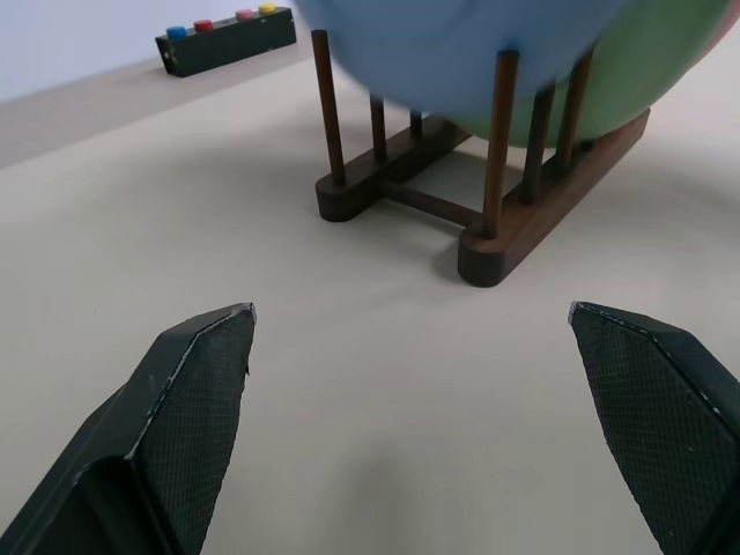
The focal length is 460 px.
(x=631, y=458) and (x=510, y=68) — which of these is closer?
(x=631, y=458)

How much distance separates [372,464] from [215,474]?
0.074m

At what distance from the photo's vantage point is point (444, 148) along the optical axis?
31.6 centimetres

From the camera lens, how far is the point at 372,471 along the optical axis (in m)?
0.141

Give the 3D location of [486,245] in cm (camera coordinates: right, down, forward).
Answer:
(5.2, -1.5, 20.4)

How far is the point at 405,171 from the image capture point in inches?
11.44

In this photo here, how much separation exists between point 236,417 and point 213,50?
55.9cm

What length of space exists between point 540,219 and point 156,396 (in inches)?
7.84

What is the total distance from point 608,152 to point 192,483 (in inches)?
10.96

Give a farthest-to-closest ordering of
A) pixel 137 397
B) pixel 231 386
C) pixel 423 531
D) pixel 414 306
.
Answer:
pixel 414 306
pixel 423 531
pixel 231 386
pixel 137 397

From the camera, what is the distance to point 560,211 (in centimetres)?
23.7

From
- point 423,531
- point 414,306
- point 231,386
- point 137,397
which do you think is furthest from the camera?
point 414,306

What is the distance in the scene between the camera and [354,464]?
5.59 inches

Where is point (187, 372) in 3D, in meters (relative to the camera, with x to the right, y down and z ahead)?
(-0.027, 0.014, 0.069)

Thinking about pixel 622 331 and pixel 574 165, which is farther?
pixel 574 165

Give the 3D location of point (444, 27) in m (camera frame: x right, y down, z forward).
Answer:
(0.028, -0.092, 0.167)

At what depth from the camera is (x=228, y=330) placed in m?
0.088

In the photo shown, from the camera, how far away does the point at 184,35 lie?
50.7cm

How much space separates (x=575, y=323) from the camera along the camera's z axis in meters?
0.102

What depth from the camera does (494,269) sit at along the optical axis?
0.673 ft

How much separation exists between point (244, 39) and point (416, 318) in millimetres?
506

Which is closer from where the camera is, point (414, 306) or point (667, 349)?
point (667, 349)

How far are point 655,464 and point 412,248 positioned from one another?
0.568 ft
